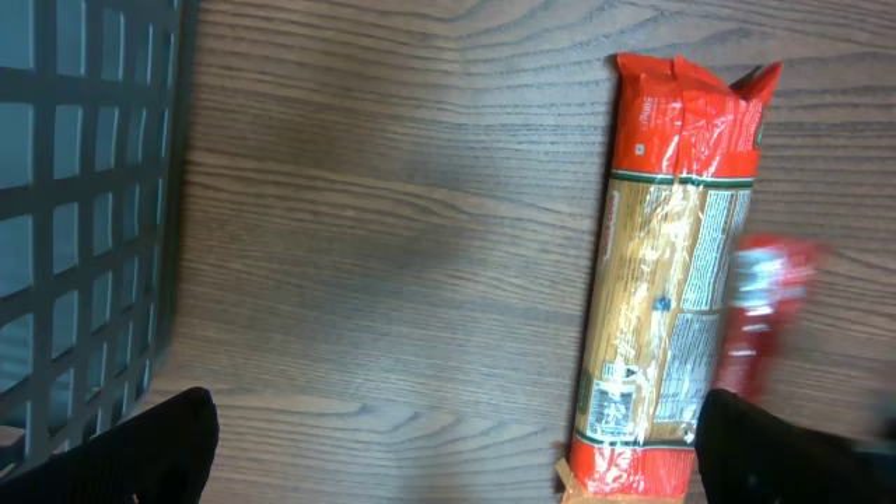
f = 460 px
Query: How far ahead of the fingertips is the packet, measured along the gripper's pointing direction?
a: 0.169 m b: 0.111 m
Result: a
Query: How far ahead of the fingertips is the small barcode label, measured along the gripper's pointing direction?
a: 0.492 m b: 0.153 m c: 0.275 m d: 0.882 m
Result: b
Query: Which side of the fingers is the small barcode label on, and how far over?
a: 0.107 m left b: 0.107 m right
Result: b
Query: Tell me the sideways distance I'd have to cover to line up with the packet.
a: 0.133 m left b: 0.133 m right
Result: b
